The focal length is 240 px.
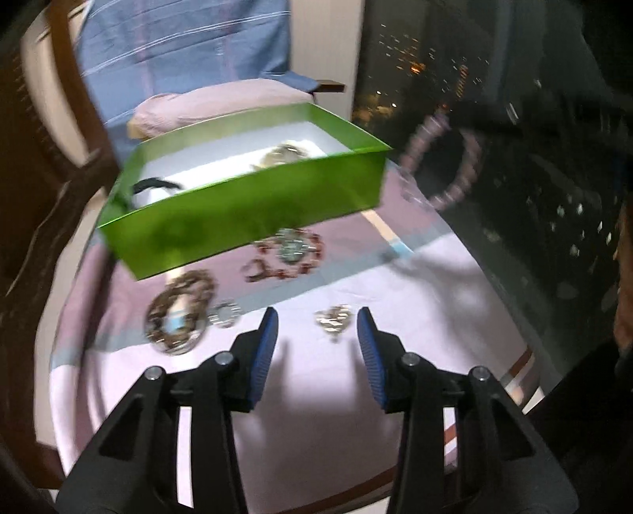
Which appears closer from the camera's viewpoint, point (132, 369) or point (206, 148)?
point (132, 369)

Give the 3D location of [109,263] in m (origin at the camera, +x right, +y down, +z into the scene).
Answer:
(-0.222, 0.014, 0.190)

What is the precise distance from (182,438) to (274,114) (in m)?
0.398

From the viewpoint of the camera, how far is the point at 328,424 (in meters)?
0.121

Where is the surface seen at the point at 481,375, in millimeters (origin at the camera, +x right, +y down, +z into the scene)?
(58, 43, 62)

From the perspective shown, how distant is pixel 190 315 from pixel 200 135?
0.873 feet

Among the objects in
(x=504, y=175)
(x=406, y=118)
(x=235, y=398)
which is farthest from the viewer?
(x=406, y=118)

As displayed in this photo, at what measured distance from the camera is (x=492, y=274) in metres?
0.708

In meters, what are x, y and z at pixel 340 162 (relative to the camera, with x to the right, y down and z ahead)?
(0.021, -0.076, 0.199)

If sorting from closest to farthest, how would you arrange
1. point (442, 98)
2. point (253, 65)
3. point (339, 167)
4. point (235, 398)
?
point (235, 398), point (339, 167), point (442, 98), point (253, 65)

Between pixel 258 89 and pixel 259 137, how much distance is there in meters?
0.196

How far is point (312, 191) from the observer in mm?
211

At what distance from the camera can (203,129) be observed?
0.293 meters

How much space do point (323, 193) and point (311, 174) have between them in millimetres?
25

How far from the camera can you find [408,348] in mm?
155

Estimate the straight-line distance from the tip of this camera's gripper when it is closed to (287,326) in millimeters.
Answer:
47

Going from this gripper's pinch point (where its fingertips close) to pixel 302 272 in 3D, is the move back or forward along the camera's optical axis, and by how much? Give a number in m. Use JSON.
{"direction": "forward", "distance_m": 0.071}

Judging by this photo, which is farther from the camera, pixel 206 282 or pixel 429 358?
pixel 206 282

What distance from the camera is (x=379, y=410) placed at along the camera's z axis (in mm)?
126

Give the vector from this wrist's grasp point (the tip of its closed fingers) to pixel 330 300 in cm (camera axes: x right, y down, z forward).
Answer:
(1.1, 0.3, 5.3)

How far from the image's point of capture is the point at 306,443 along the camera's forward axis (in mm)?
112

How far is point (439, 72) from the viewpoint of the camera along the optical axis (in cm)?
60.7

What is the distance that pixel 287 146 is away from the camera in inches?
11.25

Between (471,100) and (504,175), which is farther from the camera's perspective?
(504,175)

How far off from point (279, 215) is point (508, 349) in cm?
24.0

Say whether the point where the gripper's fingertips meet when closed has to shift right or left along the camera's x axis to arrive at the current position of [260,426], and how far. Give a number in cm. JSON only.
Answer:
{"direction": "left", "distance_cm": 3.4}

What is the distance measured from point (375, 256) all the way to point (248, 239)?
11.6cm
